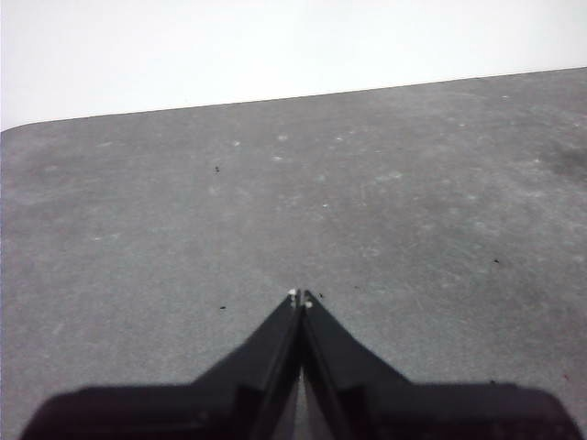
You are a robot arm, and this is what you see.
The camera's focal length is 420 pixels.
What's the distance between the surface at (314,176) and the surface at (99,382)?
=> 30.8 centimetres
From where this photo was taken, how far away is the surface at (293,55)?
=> 72.1 centimetres
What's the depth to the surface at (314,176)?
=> 48.5 centimetres
